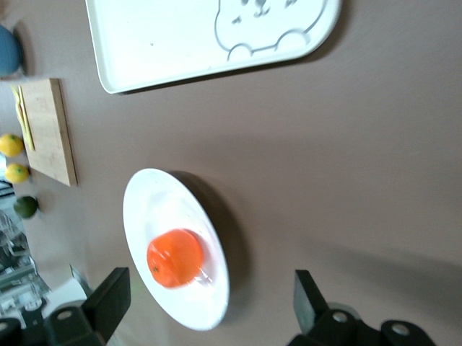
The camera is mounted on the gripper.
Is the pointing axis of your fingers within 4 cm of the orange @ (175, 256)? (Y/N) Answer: N.
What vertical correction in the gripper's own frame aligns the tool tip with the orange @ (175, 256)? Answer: 5.7 cm down.
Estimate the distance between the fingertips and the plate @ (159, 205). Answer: 25.3 cm.
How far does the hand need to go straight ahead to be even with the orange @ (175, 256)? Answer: 16.1 cm.
